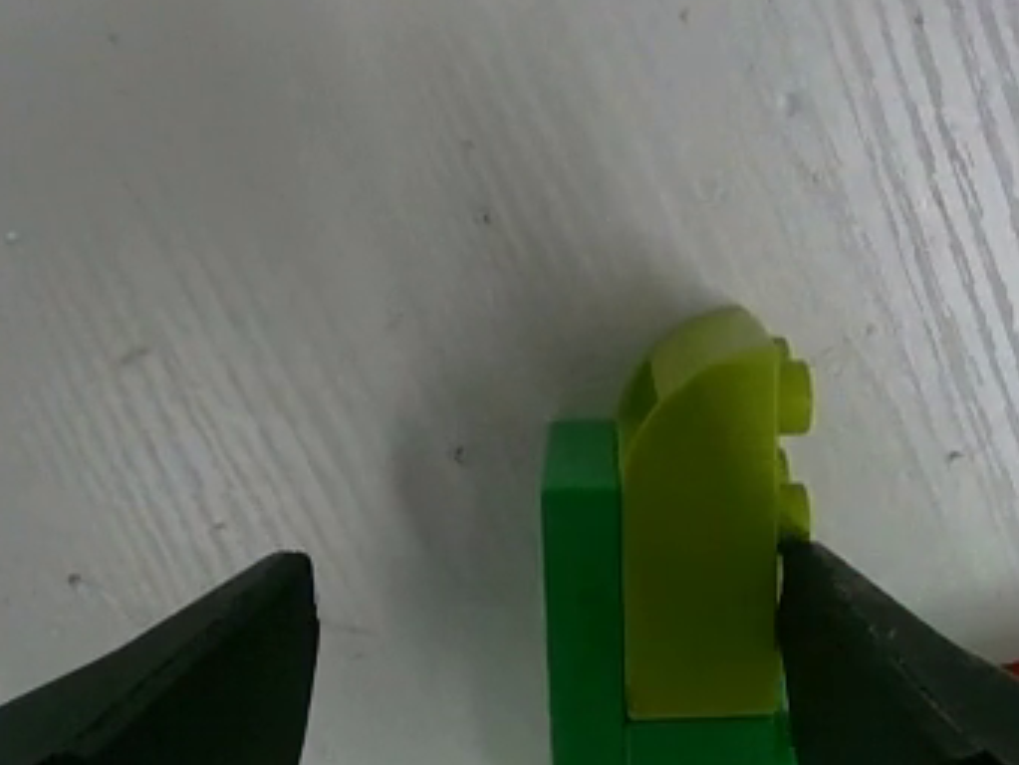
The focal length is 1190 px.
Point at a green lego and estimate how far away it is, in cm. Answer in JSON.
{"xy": [578, 458], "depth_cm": 15.6}
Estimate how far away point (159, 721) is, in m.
0.095
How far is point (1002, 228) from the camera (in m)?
0.165
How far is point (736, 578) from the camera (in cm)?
14.6
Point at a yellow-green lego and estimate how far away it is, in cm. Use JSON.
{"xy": [712, 404], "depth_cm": 14.1}
